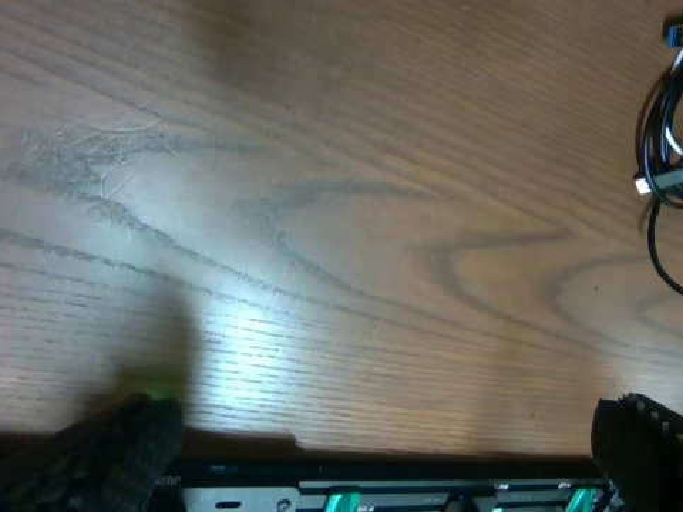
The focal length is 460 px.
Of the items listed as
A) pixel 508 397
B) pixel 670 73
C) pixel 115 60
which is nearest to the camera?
pixel 115 60

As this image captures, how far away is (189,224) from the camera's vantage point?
248mm

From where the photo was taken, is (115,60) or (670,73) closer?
(115,60)

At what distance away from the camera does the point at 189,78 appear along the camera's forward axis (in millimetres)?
221

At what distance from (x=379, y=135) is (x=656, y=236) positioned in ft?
0.762

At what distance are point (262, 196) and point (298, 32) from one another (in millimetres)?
83

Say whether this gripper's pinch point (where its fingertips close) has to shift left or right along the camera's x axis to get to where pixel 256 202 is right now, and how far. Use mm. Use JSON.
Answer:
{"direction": "left", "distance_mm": 53}

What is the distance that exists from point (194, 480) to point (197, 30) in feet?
0.827

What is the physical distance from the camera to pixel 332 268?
0.903ft

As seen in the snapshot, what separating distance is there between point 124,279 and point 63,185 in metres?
0.054

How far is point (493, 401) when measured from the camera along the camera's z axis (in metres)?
0.352

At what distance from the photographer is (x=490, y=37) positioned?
0.240m

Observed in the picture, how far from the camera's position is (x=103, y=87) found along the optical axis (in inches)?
8.49

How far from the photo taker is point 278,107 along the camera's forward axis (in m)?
0.233

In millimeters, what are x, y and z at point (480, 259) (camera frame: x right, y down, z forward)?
(91, 2, 295)

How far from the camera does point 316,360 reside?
0.983 ft

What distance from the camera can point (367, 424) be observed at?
332 millimetres

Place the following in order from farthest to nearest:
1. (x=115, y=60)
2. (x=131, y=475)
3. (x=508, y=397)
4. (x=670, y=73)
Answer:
(x=508, y=397), (x=670, y=73), (x=115, y=60), (x=131, y=475)

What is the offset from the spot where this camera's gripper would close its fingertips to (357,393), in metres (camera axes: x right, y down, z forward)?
(0.003, 0.061, 0.224)

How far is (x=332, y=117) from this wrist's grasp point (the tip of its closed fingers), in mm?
180

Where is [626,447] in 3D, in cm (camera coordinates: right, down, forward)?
(5.7, 3.8, 8.6)

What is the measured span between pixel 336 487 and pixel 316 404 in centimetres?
6.3

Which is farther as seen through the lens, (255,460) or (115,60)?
(255,460)

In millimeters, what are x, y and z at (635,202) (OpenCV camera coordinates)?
(207, -38, 304)

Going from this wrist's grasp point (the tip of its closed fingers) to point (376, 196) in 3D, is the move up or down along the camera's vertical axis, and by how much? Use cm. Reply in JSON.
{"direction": "up", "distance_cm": 6.7}

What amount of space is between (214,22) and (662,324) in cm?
39.5

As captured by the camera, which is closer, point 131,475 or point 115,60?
point 131,475
